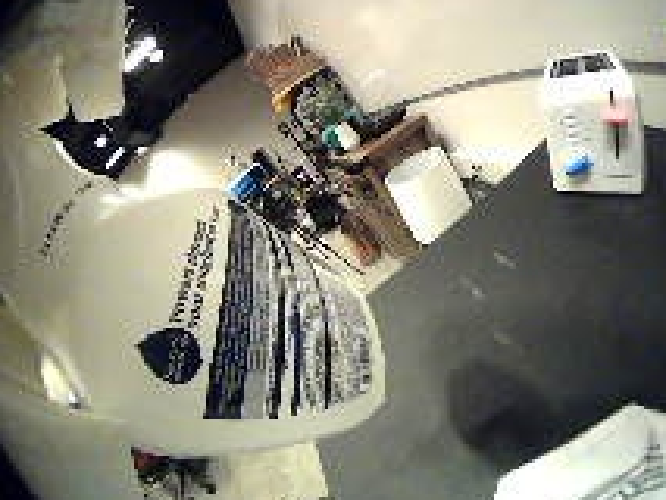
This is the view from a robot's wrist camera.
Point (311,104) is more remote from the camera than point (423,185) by 227 mm.
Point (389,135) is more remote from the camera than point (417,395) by 761 mm.
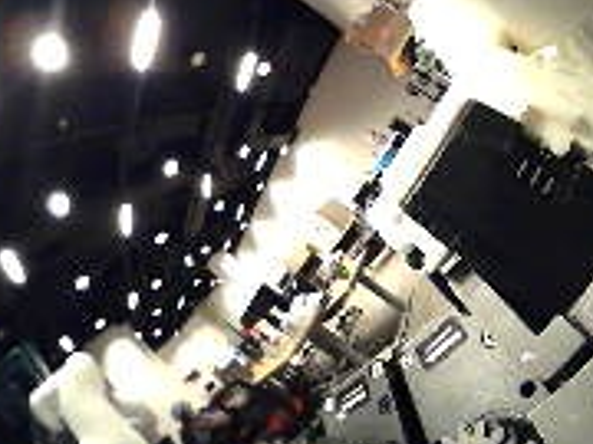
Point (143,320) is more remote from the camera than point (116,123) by 3598 mm.
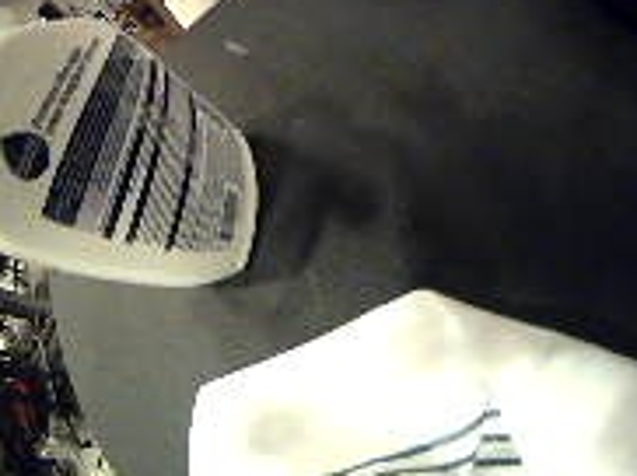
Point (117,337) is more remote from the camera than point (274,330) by 41 mm.
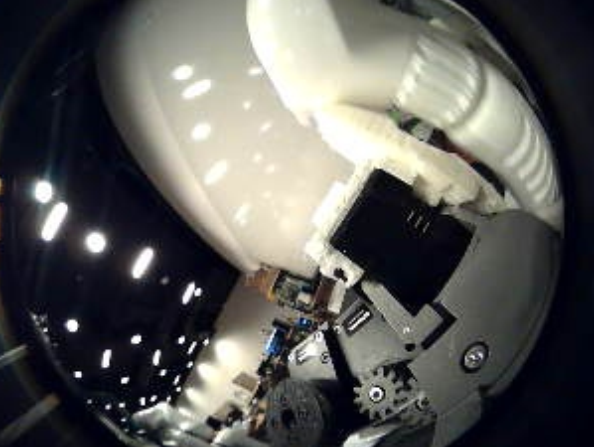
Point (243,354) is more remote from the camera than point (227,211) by 2878 mm.
